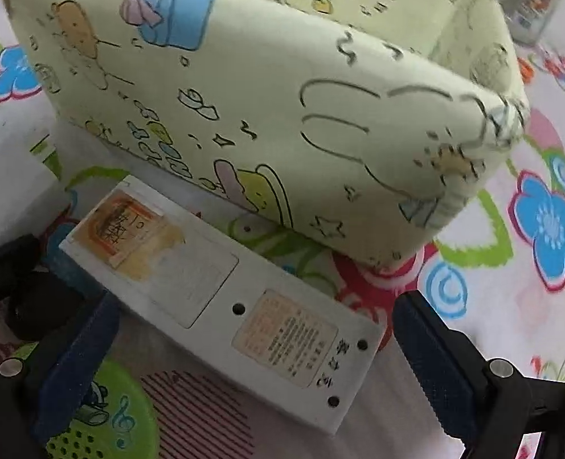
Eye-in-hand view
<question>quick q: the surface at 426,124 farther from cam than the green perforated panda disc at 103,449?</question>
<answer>no</answer>
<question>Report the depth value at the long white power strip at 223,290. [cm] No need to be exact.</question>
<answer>about 12 cm</answer>
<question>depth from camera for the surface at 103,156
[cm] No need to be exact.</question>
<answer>about 16 cm</answer>
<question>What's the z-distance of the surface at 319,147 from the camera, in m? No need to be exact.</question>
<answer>about 0.10 m</answer>
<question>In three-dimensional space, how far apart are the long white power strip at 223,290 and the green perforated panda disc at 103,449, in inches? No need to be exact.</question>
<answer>about 3 in</answer>
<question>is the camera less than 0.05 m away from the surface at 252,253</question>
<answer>no</answer>
